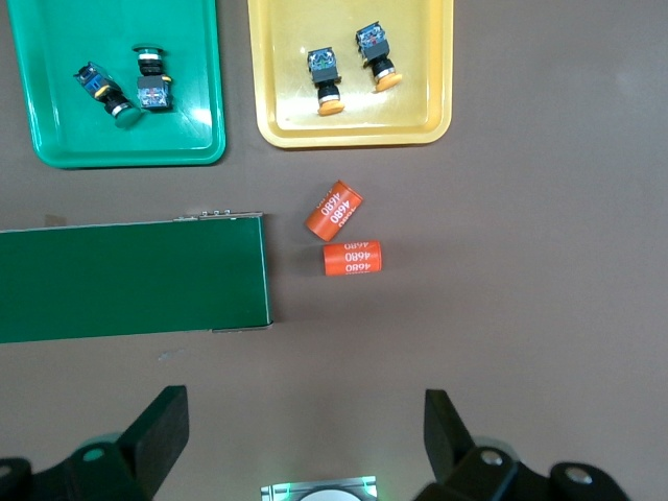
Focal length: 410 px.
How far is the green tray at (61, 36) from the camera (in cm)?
52.6
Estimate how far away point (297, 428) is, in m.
0.666
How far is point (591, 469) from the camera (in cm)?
9.7
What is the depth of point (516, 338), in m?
0.654
